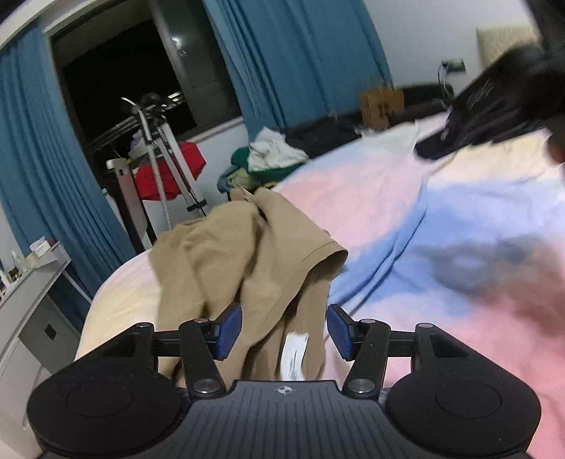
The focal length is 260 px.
range to the spot at (124,135) (centimetres) = 183
the spot at (103,133) observed depth (centimetres) = 163
the spot at (197,197) or the spot at (216,143) in front = spot at (197,197)
sensor-to-spot at (75,296) distance (centimetres) = 157
real distance the spot at (308,46) to the spot at (197,197) (centimetres) = 124
distance between the spot at (103,133) and the spot at (219,108) (centimetres) = 101
3D dist the spot at (75,296) to the spot at (124,135) (centimetres) = 142
